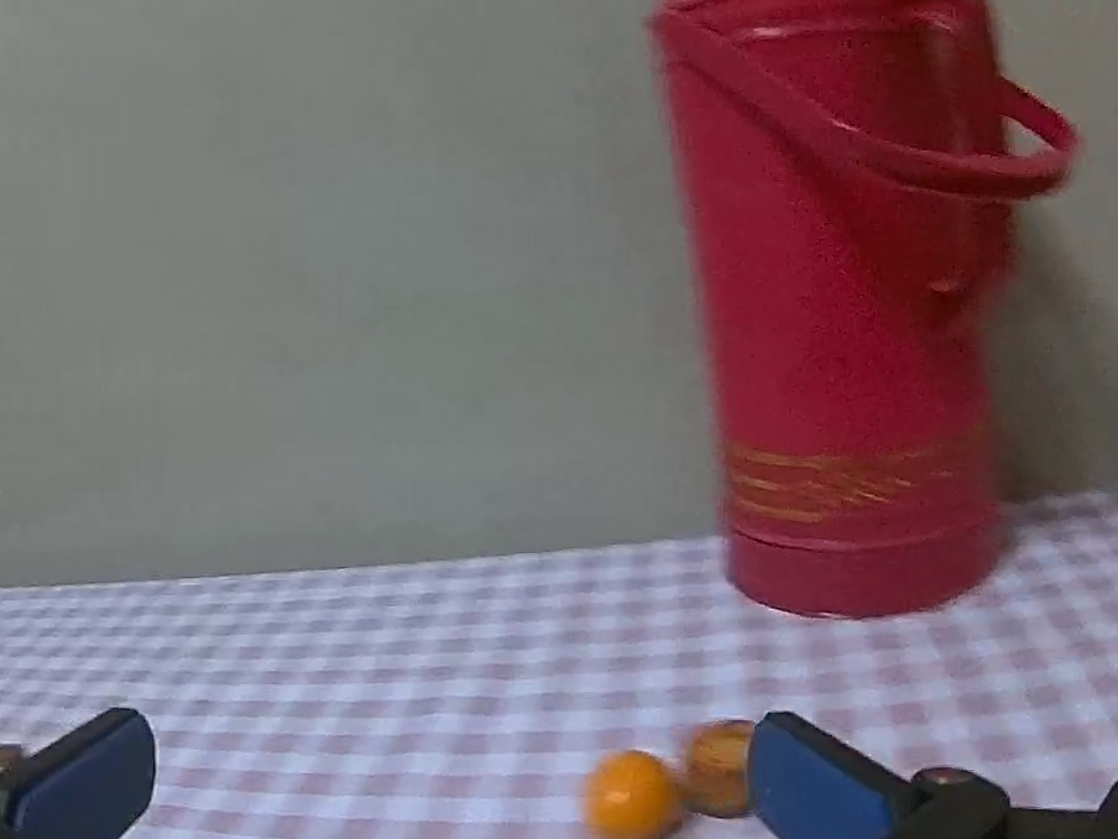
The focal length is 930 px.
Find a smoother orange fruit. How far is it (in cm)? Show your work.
Position in the image: (631, 792)
Endpoints: (585, 815), (676, 784)
Span in the image = sqrt((676 - 585)^2 + (815 - 784)^2) = 96 px
Real span ≈ 3.1 cm
Distance = focal length * real span / span in the image = 930 * 3.1 / 96 = 30.0 cm
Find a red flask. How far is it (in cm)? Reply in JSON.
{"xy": [836, 88], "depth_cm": 32.8}
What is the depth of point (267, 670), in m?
0.474
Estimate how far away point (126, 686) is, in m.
0.481
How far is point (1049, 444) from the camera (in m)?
0.477
